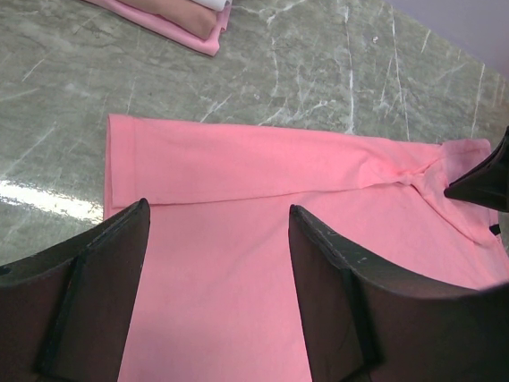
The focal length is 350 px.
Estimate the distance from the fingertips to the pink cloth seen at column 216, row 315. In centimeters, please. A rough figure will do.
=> About 23 cm
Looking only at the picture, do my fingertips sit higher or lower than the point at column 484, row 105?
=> Lower
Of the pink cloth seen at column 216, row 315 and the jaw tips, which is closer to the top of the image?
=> The jaw tips
